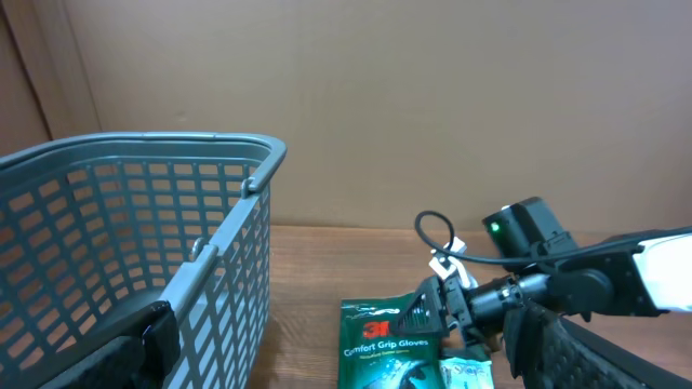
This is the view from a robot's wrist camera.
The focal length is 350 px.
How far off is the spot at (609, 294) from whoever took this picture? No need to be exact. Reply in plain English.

30 centimeters.

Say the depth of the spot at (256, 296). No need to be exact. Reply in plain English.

40 centimeters or so.

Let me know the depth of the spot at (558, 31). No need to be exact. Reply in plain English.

About 59 centimeters.

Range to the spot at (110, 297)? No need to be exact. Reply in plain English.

Around 50 centimeters.

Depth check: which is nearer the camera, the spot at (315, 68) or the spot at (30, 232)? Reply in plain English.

The spot at (30, 232) is nearer.

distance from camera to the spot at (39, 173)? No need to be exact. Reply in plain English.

Maybe 41 centimeters.

